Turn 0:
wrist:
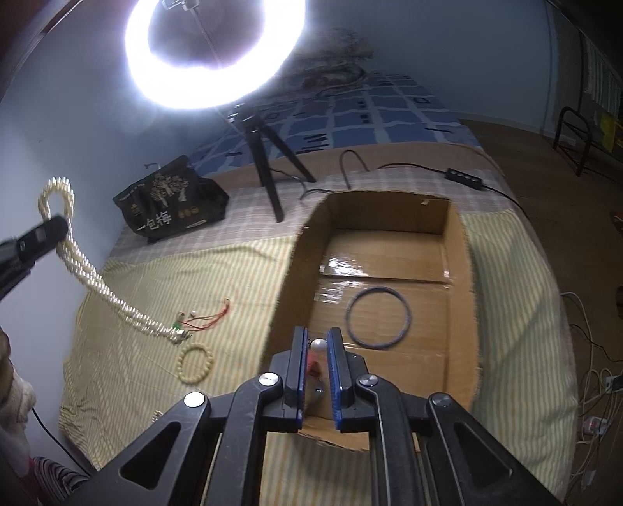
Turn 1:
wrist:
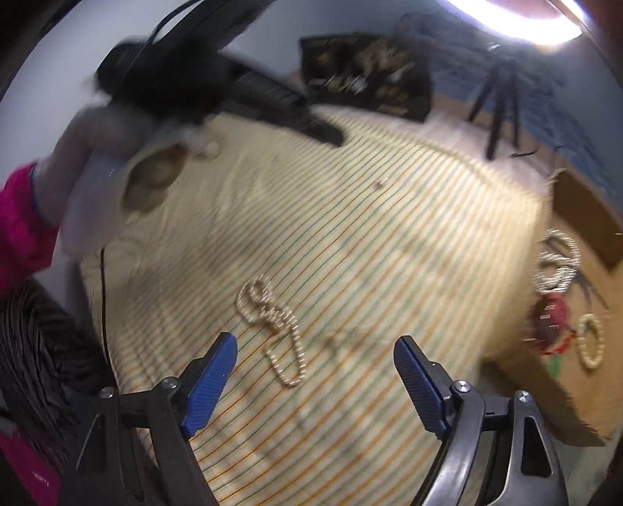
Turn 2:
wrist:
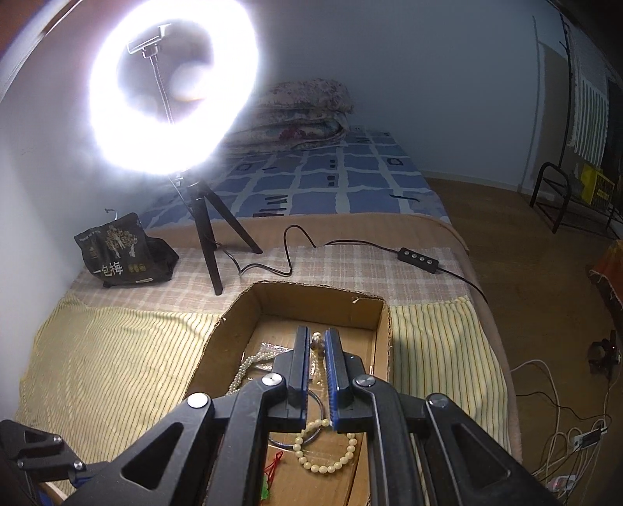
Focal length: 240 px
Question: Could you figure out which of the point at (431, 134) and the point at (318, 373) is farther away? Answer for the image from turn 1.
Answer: point at (431, 134)

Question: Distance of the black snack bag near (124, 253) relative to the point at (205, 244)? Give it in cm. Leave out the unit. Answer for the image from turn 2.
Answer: 19.8

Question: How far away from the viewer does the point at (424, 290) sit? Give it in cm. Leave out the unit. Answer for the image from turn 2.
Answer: 33.2

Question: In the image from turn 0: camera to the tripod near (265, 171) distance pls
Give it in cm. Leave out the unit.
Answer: 35.9

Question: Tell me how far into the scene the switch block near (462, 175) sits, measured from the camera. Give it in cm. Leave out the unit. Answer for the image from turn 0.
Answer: 33.8

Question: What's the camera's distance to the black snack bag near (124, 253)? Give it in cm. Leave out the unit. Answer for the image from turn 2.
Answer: 36.4

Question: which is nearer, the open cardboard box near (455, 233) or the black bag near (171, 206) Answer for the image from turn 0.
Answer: open cardboard box

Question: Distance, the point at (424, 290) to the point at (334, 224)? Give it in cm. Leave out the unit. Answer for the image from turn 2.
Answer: 22.9

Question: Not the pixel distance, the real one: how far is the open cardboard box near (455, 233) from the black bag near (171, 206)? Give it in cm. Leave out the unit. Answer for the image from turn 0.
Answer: 48.4

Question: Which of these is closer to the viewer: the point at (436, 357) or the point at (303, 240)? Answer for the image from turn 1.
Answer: point at (436, 357)

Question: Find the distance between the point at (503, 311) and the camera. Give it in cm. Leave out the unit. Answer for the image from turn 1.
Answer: 15.1

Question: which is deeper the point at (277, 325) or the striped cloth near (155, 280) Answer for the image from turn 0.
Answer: striped cloth near (155, 280)

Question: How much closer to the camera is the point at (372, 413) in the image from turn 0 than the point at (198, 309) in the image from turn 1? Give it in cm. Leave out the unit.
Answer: 13.7

